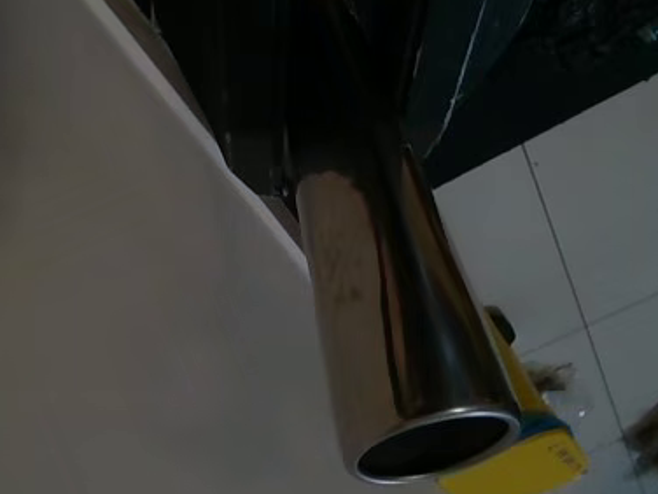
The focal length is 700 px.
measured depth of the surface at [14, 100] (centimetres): 39.3
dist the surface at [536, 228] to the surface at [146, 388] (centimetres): 77.1
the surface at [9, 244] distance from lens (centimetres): 31.8
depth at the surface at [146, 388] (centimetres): 36.8
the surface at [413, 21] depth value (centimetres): 7.3
